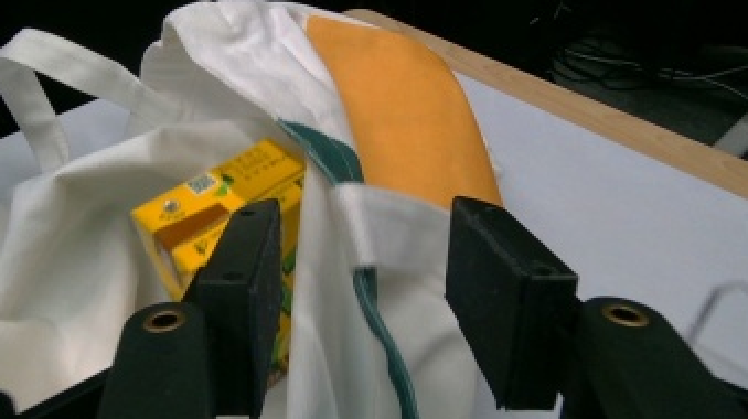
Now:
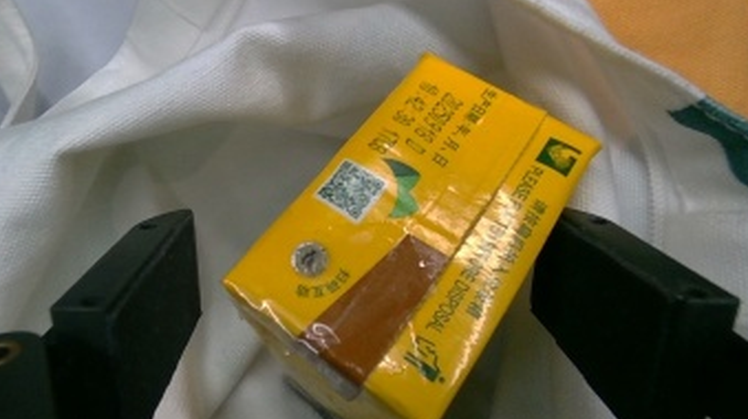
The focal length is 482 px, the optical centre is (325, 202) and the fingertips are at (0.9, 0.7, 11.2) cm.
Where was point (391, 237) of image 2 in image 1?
[211, 202]
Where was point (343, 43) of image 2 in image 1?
[219, 134]
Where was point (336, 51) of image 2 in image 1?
[215, 137]
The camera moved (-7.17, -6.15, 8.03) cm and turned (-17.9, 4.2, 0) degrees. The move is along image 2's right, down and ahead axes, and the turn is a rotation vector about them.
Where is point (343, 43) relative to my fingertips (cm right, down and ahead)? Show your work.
In image 1: (219, 134)
Lens distortion: small
Corrected for the turn = (219, 134) rotated by (17.9, -4.2, 0) degrees = (168, -36)
Shift in x = 168 - 343 = -175 px
Pixels from centre = 168 - 325 = -157 px
Depth = (focal length × move right - pixels from centre × move ahead) / shift = (482 × (-7.17) - (-157) × 8.03) / (-175) = (-3455.94 - (-1260.71)) / (-175) = -2195.23 / (-175) = 12.5 cm
Right of the camera = (x - centre x) × depth / focal length = (343 - 325) × 12.5 / 482 = 0.5 cm
Down from the camera = (y - centre y) × depth / focal length = (43 - 202) × 12.5 / 482 = -4.1 cm
Offset = (right, down, depth) - fingertips = (0.5, -4.1, 12.5) - (0.9, 0.7, 11.2) = (-0.4, -4.8, 1.3) cm
Between the fingers? no
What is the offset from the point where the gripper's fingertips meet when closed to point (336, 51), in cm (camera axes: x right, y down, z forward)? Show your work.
In image 1: (215, 137)
Lens distortion: small
Corrected for the turn = (215, 137) rotated by (17.9, -4.2, 0) degrees = (164, -32)
Shift in x = 164 - 336 = -172 px
Pixels from centre = 164 - 325 = -161 px
Depth = (focal length × move right - pixels from centre × move ahead) / shift = (482 × (-7.17) - (-161) × 8.03) / (-172) = (-3455.94 - (-1292.83)) / (-172) = -2163.11 / (-172) = 12.6 cm
Right of the camera = (x - centre x) × depth / focal length = (336 - 325) × 12.6 / 482 = 0.3 cm
Down from the camera = (y - centre y) × depth / focal length = (51 - 202) × 12.6 / 482 = -3.9 cm
Offset = (right, down, depth) - fingertips = (0.3, -3.9, 12.6) - (0.9, 0.7, 11.2) = (-0.6, -4.6, 1.4) cm
Between the fingers? no
